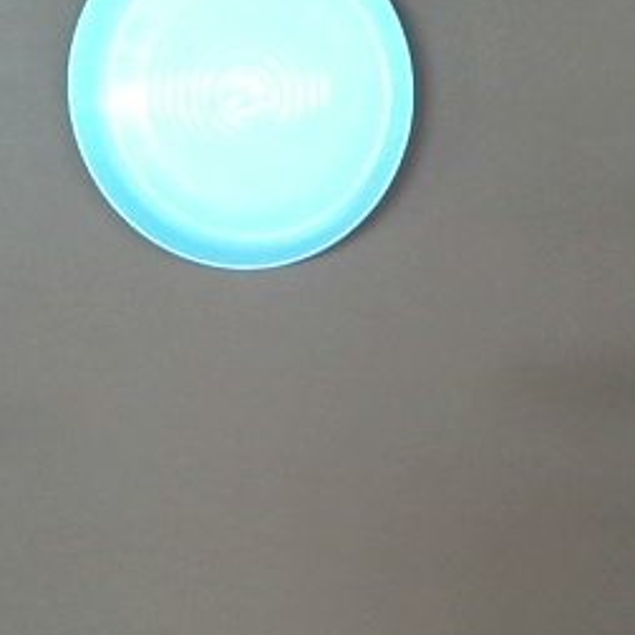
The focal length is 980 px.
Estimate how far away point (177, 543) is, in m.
0.595
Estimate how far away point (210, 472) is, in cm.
58.3
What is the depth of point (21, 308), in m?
0.567
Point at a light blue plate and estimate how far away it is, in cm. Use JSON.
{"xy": [240, 59], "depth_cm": 52.1}
